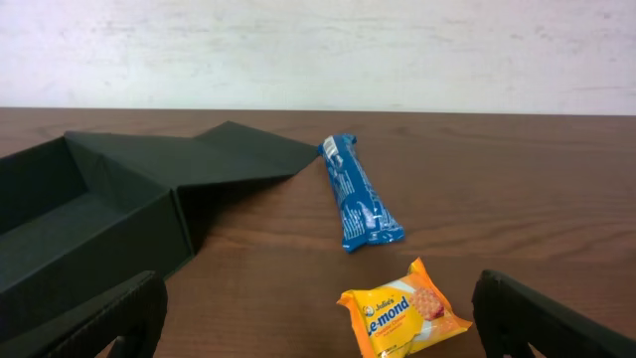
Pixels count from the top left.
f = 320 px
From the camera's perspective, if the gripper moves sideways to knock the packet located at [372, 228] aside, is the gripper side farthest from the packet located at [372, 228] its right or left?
Left.
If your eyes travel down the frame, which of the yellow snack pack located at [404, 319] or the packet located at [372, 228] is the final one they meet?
The yellow snack pack.
